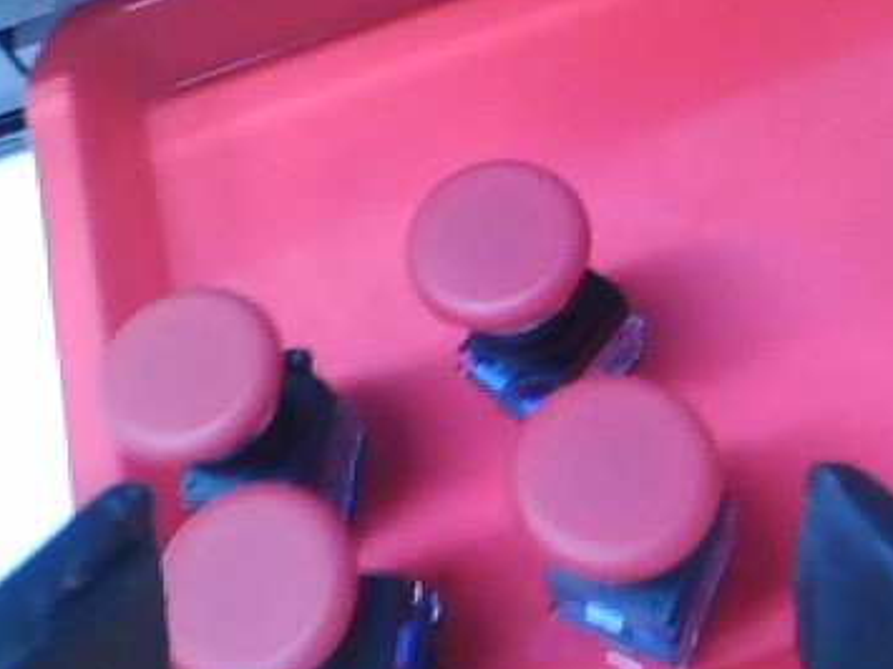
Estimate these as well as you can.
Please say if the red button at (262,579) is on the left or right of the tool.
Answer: I'd say left.
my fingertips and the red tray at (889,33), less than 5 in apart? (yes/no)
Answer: no
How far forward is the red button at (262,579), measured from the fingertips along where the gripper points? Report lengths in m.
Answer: 0.087 m along the approach axis.
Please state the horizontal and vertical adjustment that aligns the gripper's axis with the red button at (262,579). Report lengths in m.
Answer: Move 0.041 m left and 0.065 m down.
